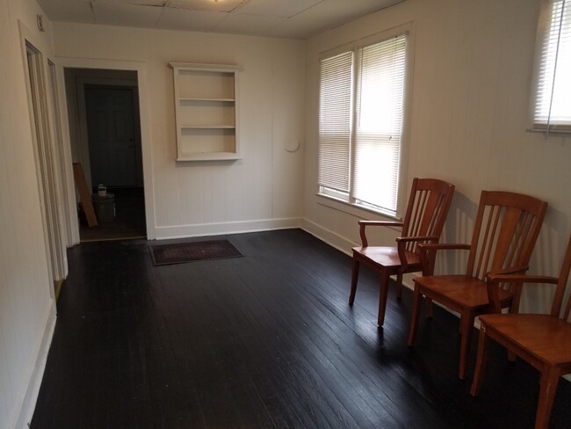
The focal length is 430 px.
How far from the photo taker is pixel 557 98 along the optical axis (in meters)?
2.36

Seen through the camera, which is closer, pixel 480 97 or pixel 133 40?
pixel 480 97

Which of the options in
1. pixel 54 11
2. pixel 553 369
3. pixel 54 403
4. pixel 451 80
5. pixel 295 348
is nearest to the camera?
pixel 553 369

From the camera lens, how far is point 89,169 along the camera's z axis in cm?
732

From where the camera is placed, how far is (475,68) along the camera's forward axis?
2.93 m

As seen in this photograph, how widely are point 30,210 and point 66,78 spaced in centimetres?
476

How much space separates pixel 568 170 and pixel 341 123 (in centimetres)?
267

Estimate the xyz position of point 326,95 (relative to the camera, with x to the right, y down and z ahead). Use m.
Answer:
(0.48, -1.40, 5.03)

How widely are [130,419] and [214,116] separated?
396cm

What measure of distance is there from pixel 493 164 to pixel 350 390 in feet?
5.66

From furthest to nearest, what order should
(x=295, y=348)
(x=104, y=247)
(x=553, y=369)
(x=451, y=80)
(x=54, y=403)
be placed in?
(x=104, y=247)
(x=451, y=80)
(x=295, y=348)
(x=54, y=403)
(x=553, y=369)

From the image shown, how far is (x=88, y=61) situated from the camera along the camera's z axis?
4668mm

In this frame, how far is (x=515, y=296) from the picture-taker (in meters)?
2.40

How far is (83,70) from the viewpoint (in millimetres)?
7312

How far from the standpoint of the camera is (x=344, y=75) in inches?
179

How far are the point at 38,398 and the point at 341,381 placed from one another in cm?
156

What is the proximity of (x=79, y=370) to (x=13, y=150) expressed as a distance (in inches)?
49.3

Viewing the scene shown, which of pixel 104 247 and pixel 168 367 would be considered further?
pixel 104 247

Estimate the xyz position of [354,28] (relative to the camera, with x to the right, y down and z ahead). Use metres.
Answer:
(0.70, -1.88, 4.34)

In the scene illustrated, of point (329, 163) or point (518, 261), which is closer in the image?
point (518, 261)

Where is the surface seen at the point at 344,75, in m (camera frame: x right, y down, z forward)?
(0.63, -1.48, 4.55)

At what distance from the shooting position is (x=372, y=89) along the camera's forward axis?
4.11 metres

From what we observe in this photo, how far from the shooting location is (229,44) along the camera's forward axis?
5.17m
